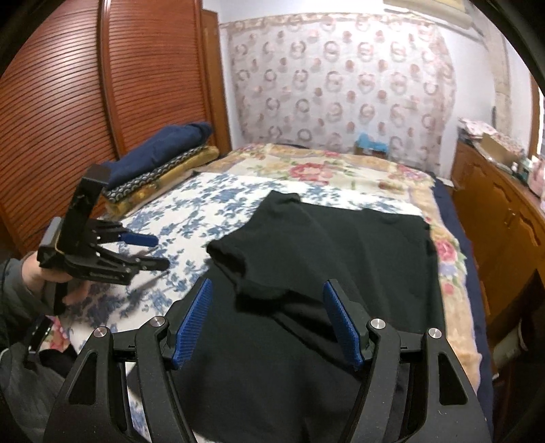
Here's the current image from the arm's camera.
The camera's distance to the patterned curtain at (340,85) comes out to 156.6 cm.
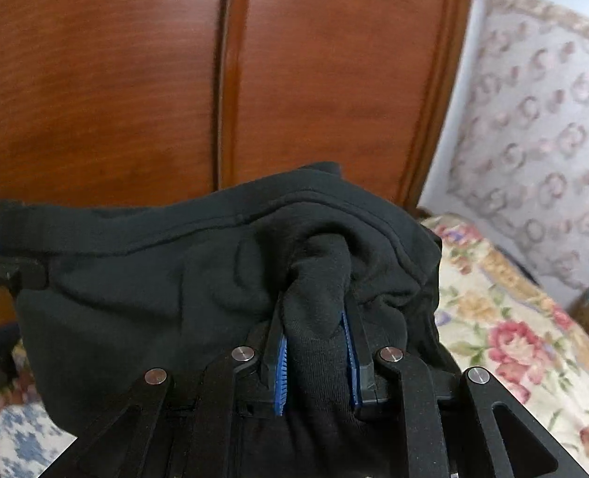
The camera's distance to the wooden wardrobe at (136,55) comes out to 44.9 cm.
